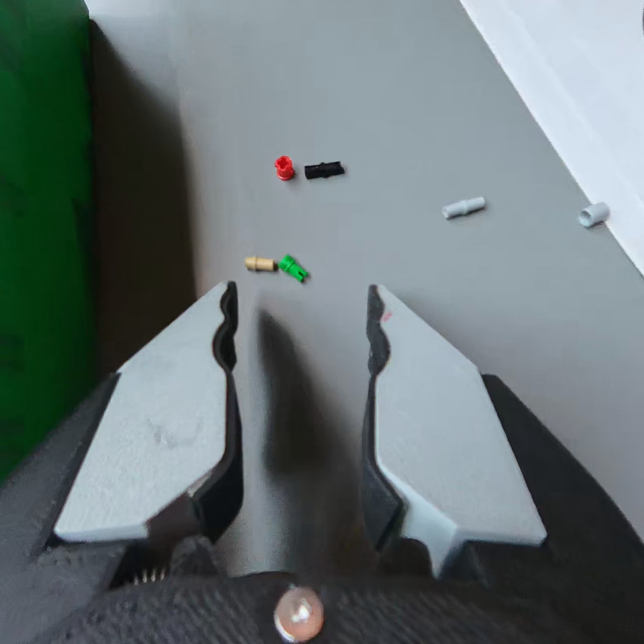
- Give me the range from the camera to the point at x=533, y=337. Measure in centimetres.
= 16.8
- Give me the range from the camera to the instruction booklet @ x=643, y=110. Measure in centimetres.
= 18.6
- How far is the light grey pin @ x=463, y=208 away from the instruction booklet @ x=643, y=110? Measure in centimetres.
= 9.1
- Please report the distance between the lens and the tan pin @ x=258, y=264. Measure in centimetres.
= 17.1
- Estimate how far the red bush @ x=284, y=167 lies from the black pin @ x=324, y=170 in the physical scene. Measure in centimetres.
= 1.8
